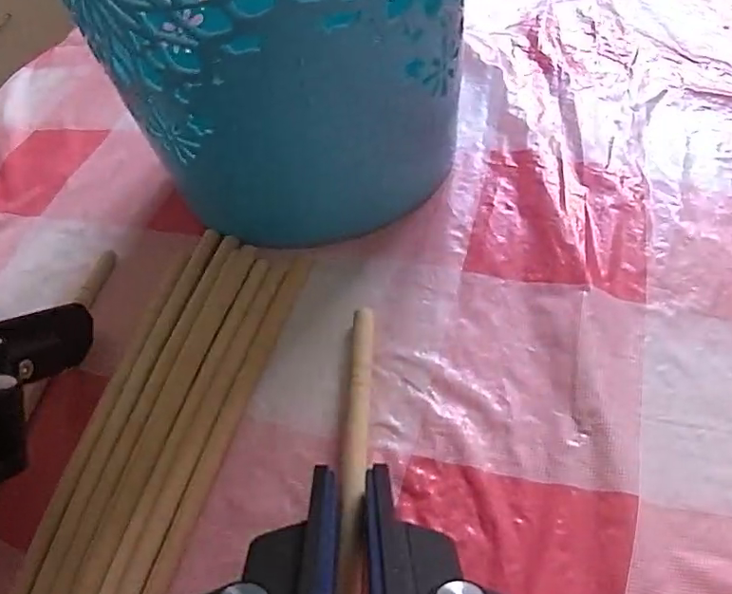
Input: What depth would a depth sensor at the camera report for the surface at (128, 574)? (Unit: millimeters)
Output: 117 mm
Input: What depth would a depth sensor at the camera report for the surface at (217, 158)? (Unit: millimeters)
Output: 150 mm
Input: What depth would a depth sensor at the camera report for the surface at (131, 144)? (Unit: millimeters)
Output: 226 mm
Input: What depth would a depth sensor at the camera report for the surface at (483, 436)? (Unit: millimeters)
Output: 131 mm
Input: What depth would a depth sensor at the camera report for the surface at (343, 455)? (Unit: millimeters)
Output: 131 mm
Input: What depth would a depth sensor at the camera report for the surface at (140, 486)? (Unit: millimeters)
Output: 132 mm
